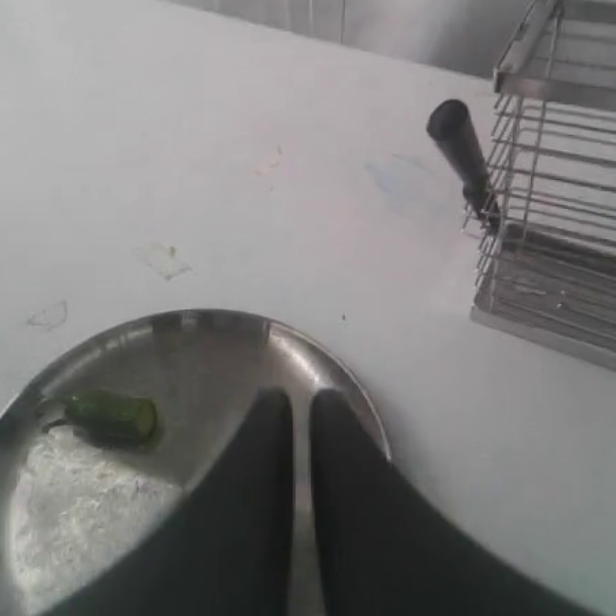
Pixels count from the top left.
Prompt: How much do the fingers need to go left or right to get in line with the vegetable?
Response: Left: 4.6 inches

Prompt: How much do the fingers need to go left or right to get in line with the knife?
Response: Right: 3.9 inches

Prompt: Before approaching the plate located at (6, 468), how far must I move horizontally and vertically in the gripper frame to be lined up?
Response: Left: 7.0 inches, then down: 8.0 inches

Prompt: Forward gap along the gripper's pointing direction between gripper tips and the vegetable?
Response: ~11.2 inches

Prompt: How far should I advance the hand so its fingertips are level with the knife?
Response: ~10.9 inches

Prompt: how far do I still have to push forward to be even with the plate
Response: ~10.2 inches

